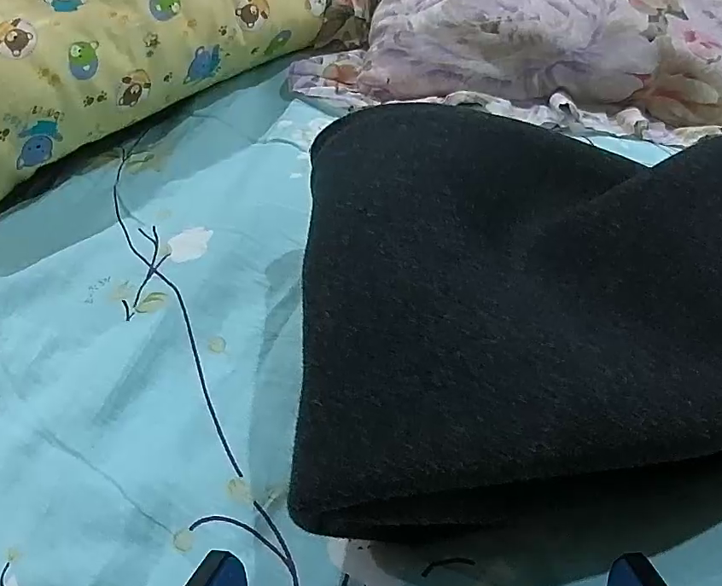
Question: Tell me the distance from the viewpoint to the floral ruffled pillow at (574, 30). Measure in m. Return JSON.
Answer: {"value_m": 0.352}

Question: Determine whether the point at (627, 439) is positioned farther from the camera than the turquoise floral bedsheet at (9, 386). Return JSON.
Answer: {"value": false}

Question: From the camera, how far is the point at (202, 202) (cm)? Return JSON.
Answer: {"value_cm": 29.2}

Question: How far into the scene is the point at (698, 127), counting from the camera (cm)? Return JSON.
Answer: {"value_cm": 33.4}

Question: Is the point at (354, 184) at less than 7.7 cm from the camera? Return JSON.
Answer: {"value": false}

